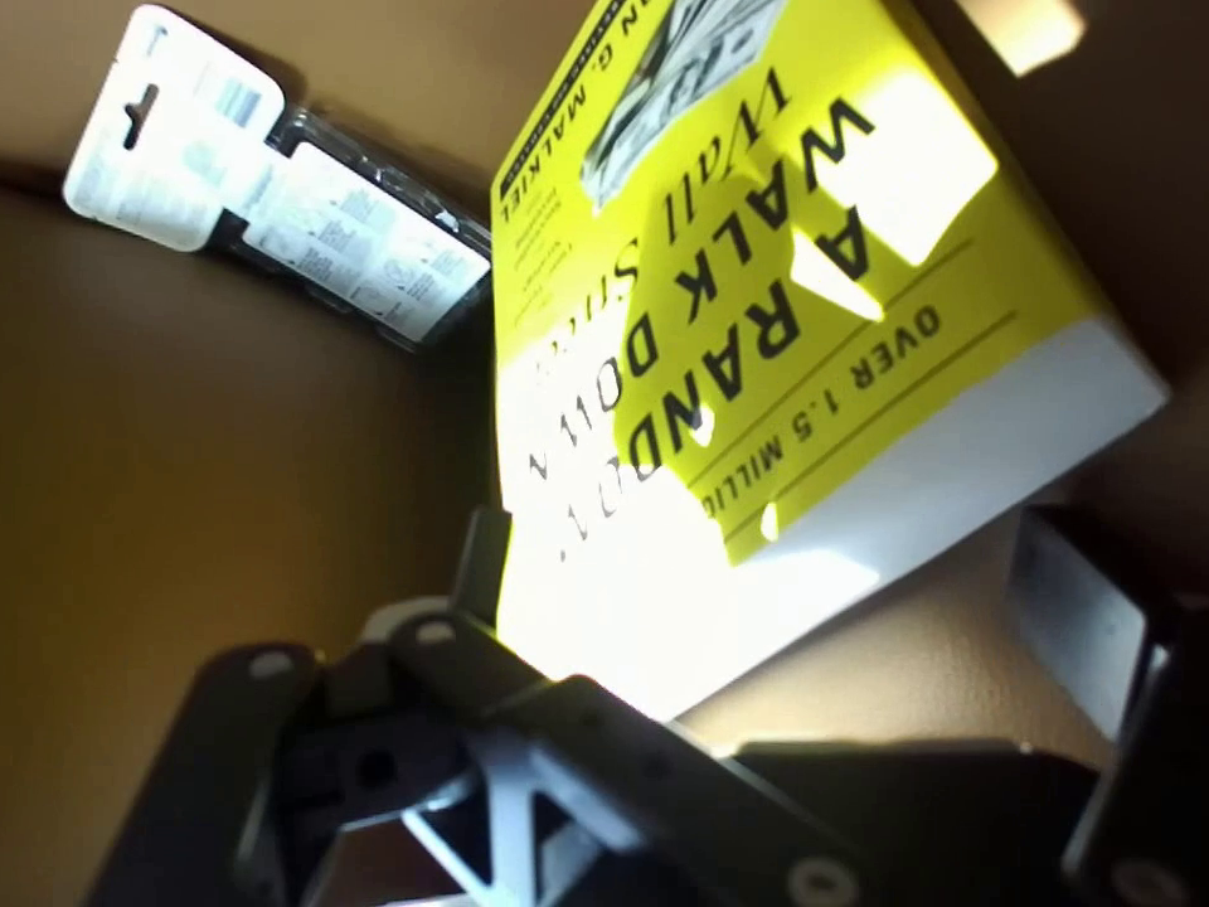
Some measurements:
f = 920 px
**Along its longest axis, how long is the white label located at [359, 243]? Reply in plain English.**
The real-world length of the white label located at [359, 243] comes to approximately 3.7 inches.

**What is the distance between the camera and the white tag located at [158, 187]? Reply in plain English.**
From the viewpoint of this photo, the white tag located at [158, 187] is 15.2 inches away.

